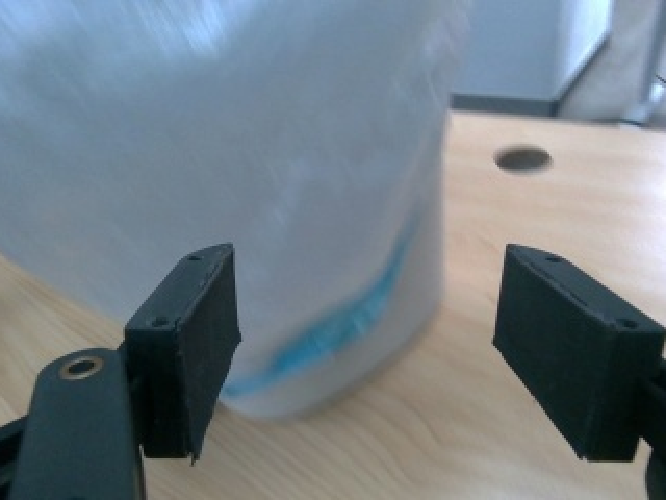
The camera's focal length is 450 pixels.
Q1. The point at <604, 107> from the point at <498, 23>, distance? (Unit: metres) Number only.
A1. 0.506

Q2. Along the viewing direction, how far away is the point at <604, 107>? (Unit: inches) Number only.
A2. 66.4

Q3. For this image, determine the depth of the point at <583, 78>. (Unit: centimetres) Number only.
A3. 189.6

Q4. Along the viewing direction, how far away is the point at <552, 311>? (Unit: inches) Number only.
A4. 3.1

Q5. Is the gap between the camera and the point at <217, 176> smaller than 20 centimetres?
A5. Yes.

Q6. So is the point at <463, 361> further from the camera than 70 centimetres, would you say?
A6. No.

